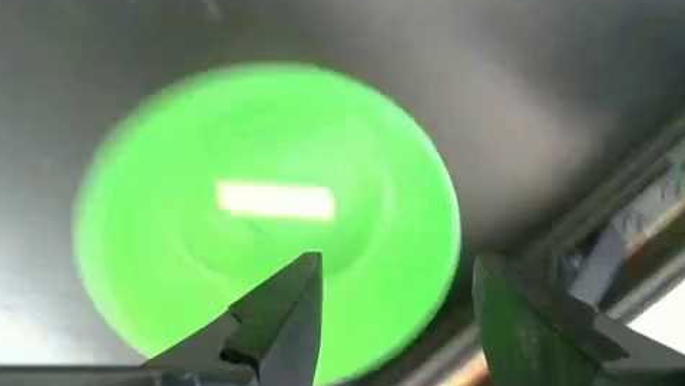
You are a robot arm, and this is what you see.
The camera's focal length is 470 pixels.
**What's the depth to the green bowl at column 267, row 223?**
8.0 inches

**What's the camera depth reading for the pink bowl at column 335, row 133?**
I can't answer that: there isn't a pink bowl in the photo.

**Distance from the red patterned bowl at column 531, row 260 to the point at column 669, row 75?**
No red patterned bowl in view, so I can't say.

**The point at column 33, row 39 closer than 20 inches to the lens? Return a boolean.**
true

